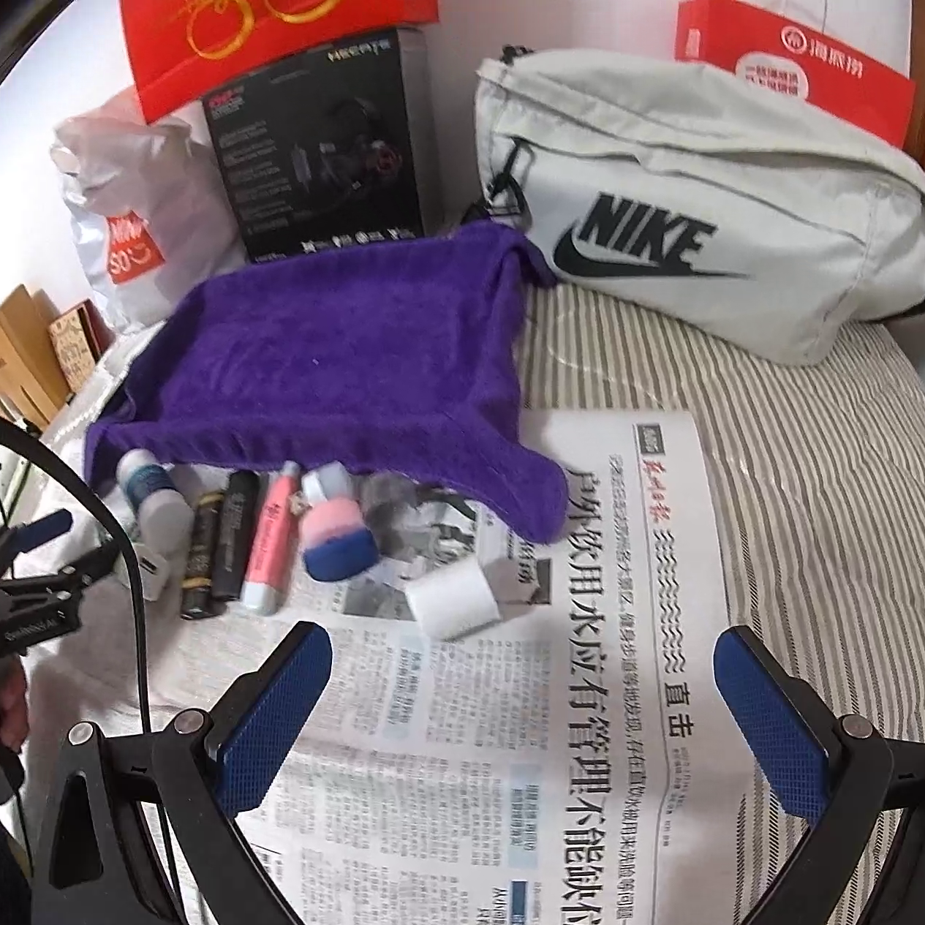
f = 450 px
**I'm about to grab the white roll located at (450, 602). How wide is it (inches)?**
1.2 in

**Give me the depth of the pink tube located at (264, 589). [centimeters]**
18.8 cm

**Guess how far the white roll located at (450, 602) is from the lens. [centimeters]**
16.7 cm

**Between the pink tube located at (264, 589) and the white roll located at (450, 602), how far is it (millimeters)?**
99 mm

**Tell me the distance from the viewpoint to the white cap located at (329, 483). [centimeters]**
20.8 cm

